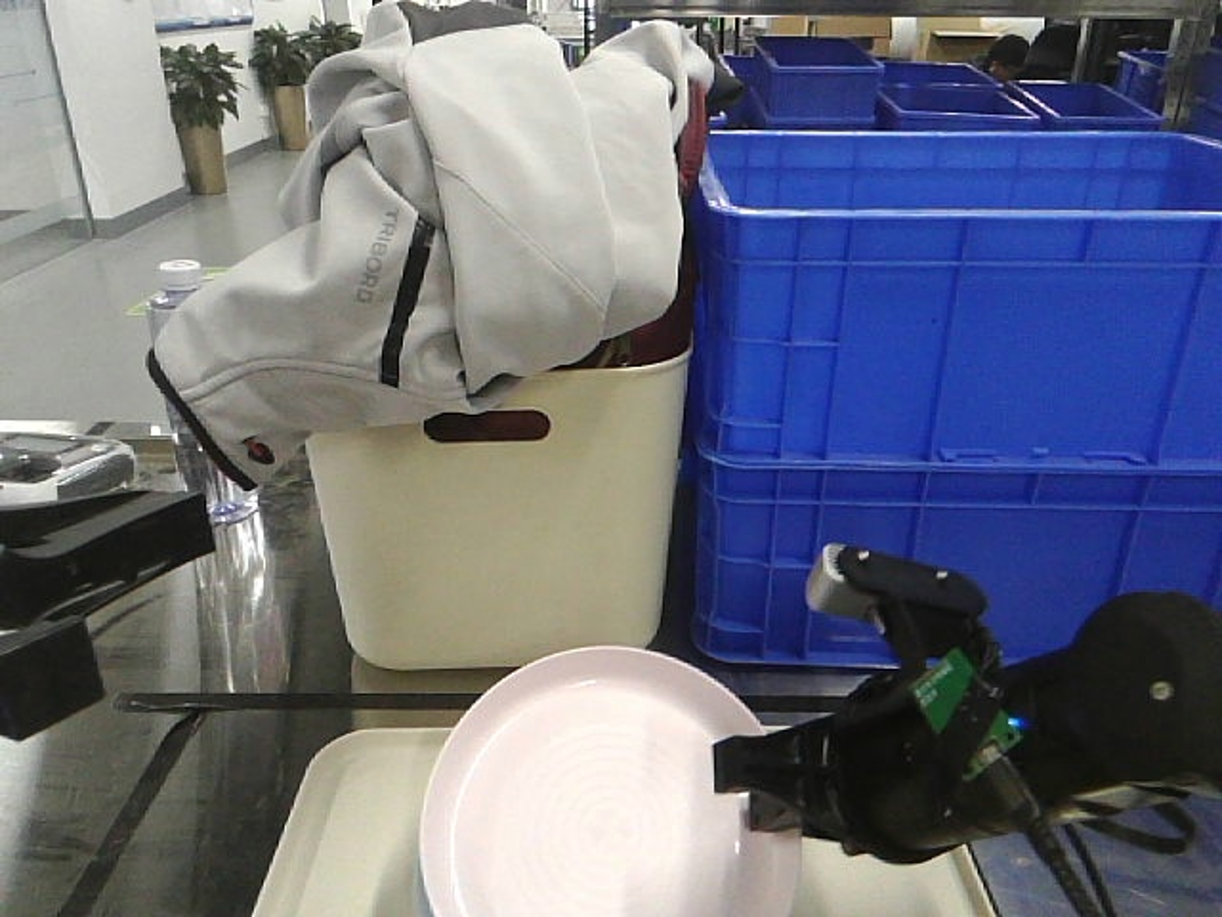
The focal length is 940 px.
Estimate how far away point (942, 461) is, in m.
0.594
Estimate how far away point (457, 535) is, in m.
0.608
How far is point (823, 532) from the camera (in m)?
0.620
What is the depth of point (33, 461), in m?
0.836
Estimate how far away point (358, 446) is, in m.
0.574
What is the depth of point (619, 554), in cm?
61.9
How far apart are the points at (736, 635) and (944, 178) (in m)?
0.449
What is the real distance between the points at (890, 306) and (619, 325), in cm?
17.3
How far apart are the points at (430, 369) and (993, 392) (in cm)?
34.8
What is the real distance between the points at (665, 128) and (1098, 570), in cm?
40.9
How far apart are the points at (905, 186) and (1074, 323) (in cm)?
30.3
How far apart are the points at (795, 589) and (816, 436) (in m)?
0.117
